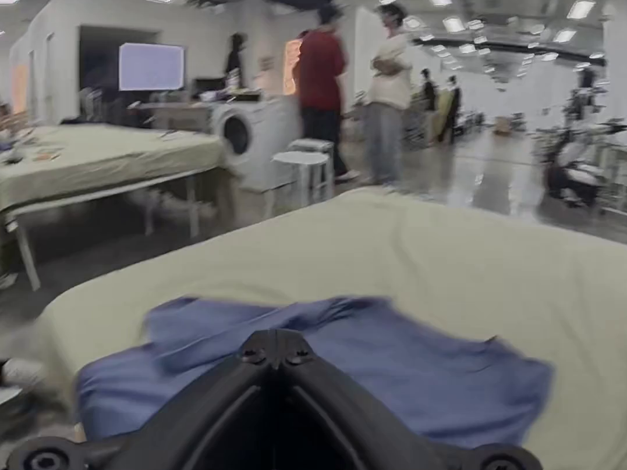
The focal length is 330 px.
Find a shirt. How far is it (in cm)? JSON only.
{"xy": [320, 64], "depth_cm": 263.8}
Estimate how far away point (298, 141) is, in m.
2.748
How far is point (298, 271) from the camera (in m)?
0.603
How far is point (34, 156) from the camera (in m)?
1.202
